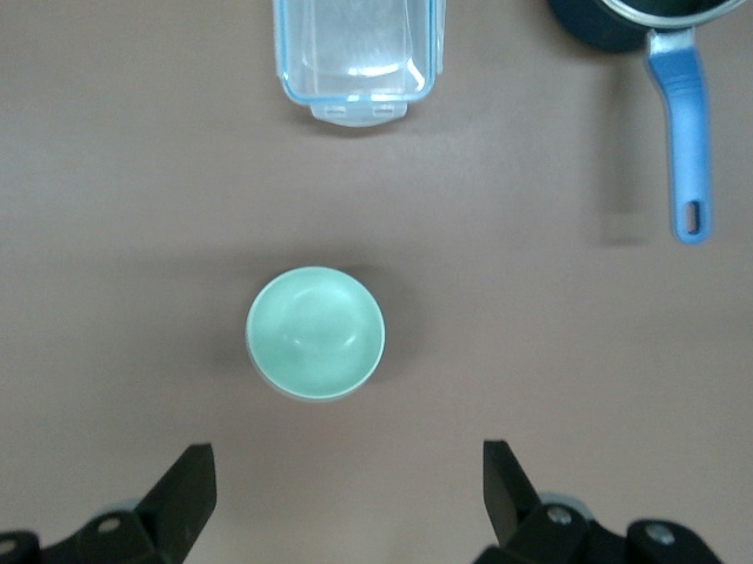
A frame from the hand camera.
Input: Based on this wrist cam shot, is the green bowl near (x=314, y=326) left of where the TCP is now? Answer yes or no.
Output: Yes.
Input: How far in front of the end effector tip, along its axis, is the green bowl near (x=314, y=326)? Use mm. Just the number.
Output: 314
